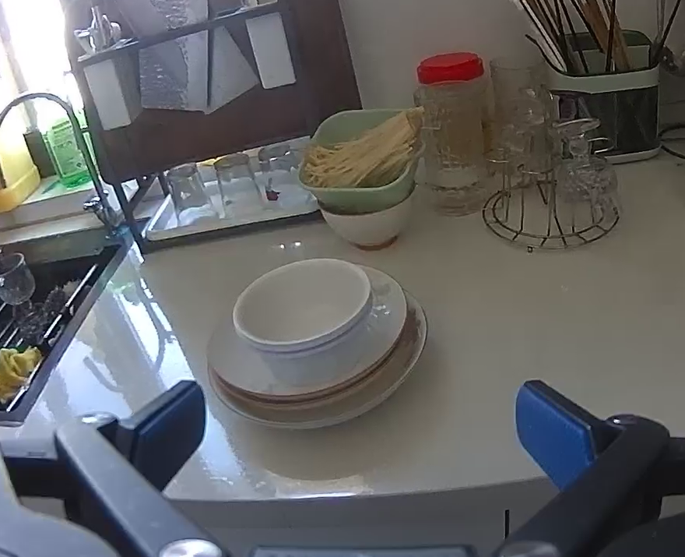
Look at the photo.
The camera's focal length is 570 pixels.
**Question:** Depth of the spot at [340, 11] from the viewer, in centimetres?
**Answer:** About 71.5 cm.

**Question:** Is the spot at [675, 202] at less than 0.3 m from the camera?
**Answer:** no

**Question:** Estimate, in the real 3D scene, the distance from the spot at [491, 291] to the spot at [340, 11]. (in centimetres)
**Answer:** I get 43.1 cm.

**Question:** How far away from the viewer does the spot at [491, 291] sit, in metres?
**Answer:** Roughly 0.567 m.

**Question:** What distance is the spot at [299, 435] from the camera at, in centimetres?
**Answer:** 46.4 cm from the camera.

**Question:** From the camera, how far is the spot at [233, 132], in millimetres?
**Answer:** Around 758 mm.

